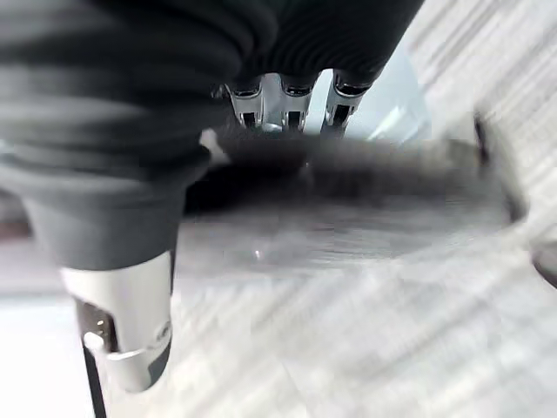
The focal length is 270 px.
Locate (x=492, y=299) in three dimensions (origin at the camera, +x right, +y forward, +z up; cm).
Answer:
(39.2, 47.7, -13.3)

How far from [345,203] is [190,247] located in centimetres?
9.6

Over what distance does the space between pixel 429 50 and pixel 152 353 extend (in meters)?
0.734

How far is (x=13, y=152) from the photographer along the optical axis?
0.042 m

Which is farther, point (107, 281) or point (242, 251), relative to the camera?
point (242, 251)

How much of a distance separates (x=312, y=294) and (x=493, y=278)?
13.81 inches

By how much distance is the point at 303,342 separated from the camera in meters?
0.679

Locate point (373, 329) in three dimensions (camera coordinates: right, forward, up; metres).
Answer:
(0.228, 0.582, -0.227)

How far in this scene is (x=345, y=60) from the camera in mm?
66

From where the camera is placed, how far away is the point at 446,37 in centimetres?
55.6

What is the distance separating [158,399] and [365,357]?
0.798 metres

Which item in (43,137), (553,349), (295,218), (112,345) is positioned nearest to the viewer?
(43,137)

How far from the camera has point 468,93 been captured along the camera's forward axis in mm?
521

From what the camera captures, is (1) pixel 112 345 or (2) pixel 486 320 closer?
(1) pixel 112 345

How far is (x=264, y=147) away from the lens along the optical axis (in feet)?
0.432

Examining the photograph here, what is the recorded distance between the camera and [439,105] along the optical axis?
0.548 meters

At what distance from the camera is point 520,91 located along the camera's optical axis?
47.6 centimetres

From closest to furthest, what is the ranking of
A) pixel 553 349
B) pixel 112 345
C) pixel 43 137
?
pixel 43 137, pixel 112 345, pixel 553 349

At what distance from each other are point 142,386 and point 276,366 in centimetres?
71.9

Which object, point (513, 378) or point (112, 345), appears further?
point (513, 378)

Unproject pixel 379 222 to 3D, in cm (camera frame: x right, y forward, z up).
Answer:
(8.0, 19.3, 0.0)

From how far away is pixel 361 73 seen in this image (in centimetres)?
7.3

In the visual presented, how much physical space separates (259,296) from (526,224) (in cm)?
59.0
